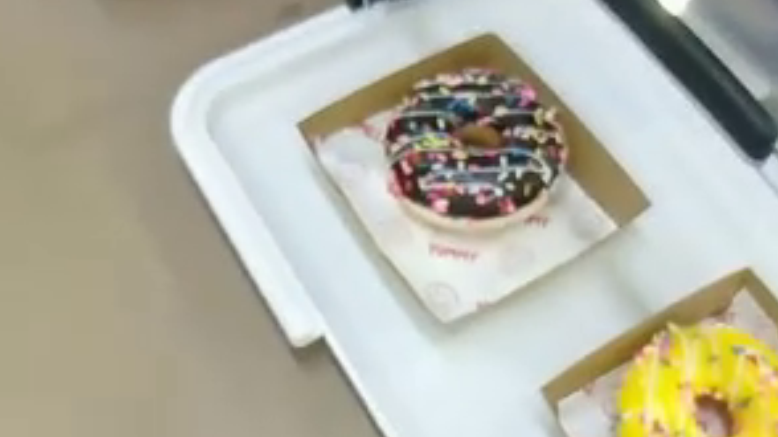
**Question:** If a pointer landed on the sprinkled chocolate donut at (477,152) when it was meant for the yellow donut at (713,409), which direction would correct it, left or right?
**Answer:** Right

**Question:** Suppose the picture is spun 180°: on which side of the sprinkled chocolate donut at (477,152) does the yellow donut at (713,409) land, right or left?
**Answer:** Left

